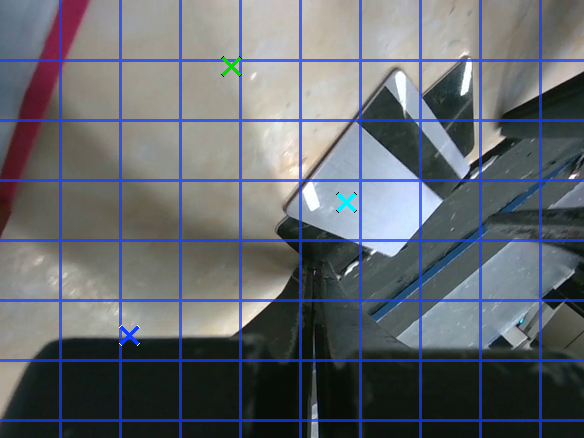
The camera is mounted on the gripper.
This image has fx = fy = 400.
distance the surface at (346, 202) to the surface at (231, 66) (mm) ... 69
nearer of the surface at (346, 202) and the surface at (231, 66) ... surface at (231, 66)
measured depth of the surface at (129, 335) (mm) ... 120
